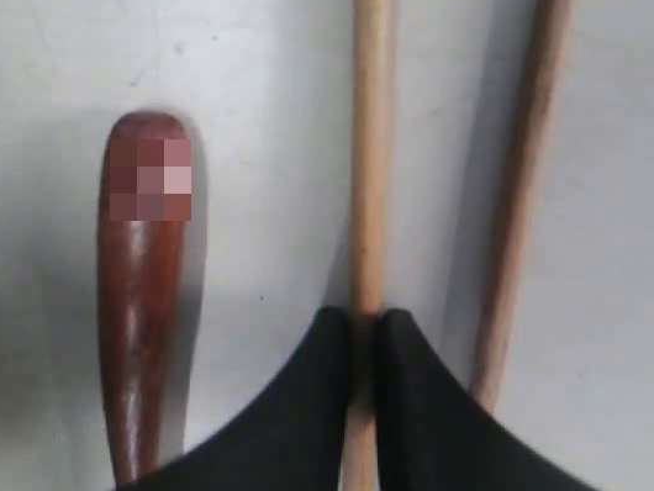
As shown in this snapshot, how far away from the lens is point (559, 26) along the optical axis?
99mm

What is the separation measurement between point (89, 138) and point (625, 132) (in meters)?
0.098

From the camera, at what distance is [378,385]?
0.091m

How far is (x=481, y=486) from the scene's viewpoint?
6.2 centimetres

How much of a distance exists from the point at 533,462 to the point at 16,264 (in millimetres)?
104

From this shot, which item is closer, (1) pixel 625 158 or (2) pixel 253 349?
(1) pixel 625 158

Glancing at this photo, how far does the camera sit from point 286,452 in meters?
0.070

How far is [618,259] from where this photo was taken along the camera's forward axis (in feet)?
0.382

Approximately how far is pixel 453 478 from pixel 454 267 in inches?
2.35

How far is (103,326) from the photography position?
11.6 cm

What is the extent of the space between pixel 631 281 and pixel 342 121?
2.53 inches

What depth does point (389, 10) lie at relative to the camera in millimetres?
100

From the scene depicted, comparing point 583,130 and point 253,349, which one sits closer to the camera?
point 583,130

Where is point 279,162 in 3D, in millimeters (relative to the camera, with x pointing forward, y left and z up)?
(113, 9, 16)

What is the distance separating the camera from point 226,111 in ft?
0.361

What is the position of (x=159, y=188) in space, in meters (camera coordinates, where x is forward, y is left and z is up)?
(0.107, 0.029, 0.010)

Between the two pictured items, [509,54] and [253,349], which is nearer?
[509,54]

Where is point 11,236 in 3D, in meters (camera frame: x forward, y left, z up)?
(0.123, 0.062, 0.002)

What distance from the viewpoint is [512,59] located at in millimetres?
103

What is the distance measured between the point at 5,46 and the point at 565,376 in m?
0.125

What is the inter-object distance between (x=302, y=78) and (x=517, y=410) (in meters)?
0.082
